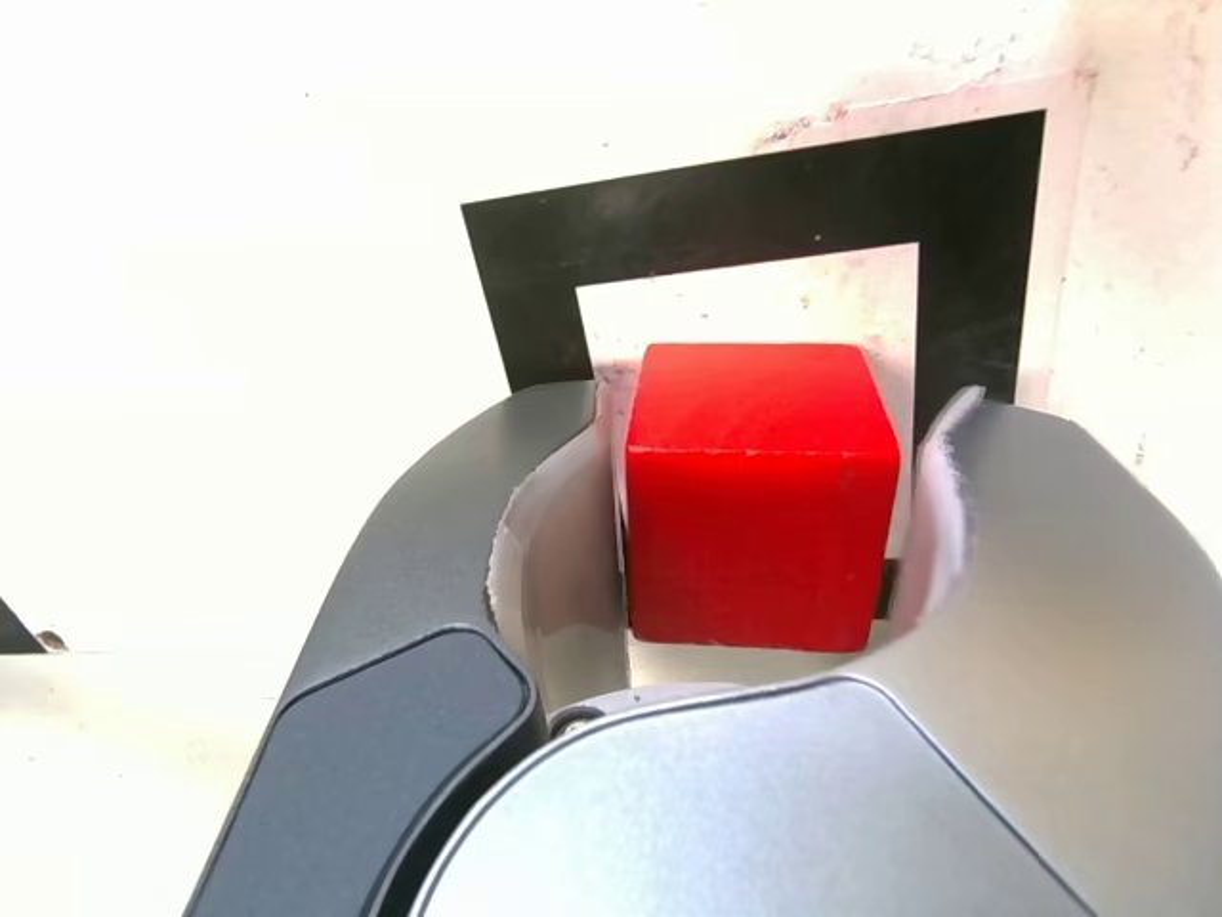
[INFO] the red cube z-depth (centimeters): 10.6
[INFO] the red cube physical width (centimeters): 3.8
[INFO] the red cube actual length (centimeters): 5.5
